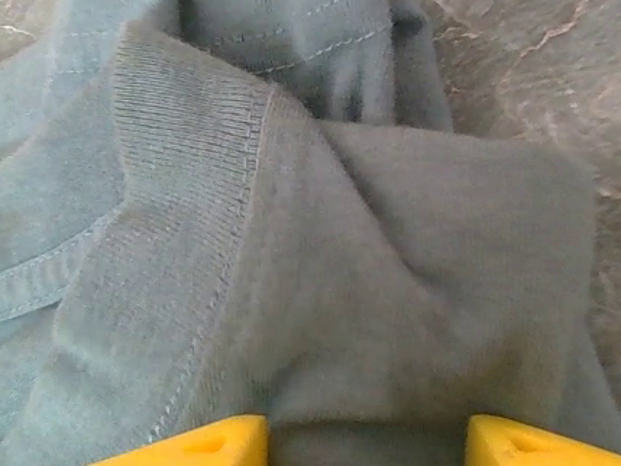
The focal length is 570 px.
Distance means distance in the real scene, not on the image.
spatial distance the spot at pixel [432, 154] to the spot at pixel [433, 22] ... 3.4cm
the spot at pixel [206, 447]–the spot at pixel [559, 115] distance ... 8.3cm
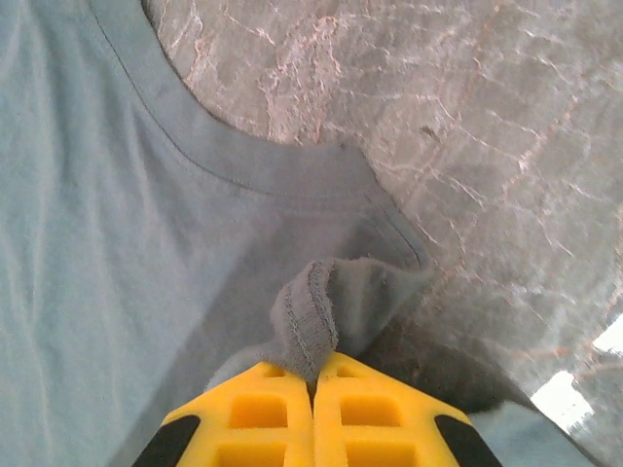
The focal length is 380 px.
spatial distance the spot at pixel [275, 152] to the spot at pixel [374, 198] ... 5.3cm
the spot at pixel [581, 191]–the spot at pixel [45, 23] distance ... 30.1cm
